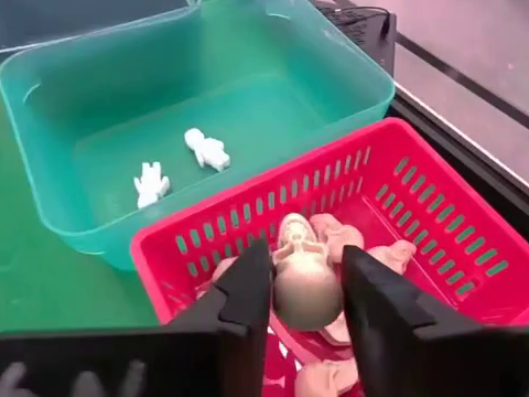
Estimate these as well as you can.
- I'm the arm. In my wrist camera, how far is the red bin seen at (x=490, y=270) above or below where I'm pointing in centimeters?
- Shift 3.7 centimetres down to line up.
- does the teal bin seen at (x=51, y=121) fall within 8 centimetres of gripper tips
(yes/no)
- No
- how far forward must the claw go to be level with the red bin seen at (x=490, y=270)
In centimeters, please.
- Looks like 5.4 centimetres.
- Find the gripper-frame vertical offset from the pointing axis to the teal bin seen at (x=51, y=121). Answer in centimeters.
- Shift 2.3 centimetres up.
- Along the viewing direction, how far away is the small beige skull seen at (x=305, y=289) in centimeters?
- About 9.1 centimetres.
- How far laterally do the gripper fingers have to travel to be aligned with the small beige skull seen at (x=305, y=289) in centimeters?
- Should be 0.2 centimetres left.
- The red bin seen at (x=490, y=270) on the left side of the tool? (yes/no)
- No
